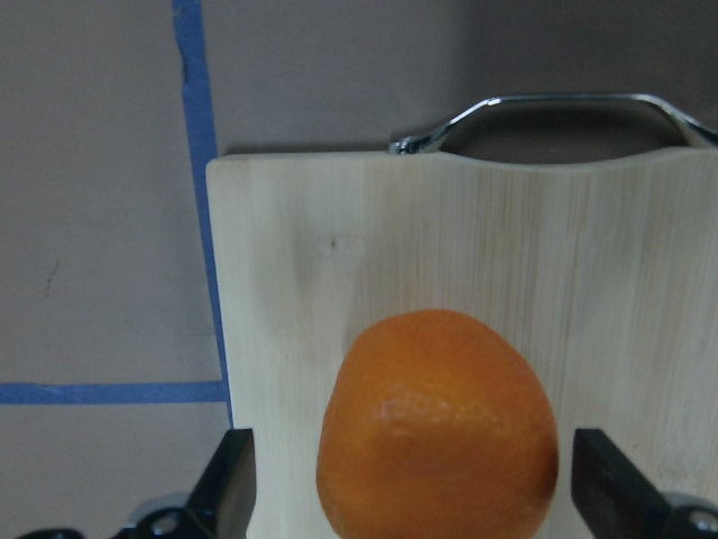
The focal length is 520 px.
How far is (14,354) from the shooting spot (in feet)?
0.724

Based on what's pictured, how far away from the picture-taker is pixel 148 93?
0.185 m

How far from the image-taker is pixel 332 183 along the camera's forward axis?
180mm

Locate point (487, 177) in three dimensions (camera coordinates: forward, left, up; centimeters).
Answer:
(17.7, -4.3, 3.2)

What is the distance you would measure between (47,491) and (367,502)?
0.184 meters

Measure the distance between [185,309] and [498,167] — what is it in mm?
132

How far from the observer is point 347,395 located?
0.509ft

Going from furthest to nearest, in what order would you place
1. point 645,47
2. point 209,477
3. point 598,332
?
point 598,332 → point 645,47 → point 209,477

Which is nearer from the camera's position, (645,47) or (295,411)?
(645,47)

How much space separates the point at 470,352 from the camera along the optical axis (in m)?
0.154

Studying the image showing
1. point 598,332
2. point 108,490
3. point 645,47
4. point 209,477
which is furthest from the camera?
point 108,490

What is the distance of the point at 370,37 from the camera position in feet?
0.574

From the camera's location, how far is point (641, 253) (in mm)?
182

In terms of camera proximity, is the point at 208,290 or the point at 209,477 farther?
the point at 208,290

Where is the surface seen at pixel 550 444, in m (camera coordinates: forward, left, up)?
(0.147, -0.053, -0.049)

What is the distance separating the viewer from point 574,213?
0.179 meters

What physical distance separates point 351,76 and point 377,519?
0.460 ft

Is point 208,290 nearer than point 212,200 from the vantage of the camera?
No

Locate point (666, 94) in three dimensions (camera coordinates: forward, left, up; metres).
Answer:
(0.175, -0.103, 0.060)

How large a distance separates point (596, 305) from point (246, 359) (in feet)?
0.437

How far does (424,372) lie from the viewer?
147mm

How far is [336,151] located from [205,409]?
0.123m

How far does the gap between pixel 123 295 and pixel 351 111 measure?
116 millimetres
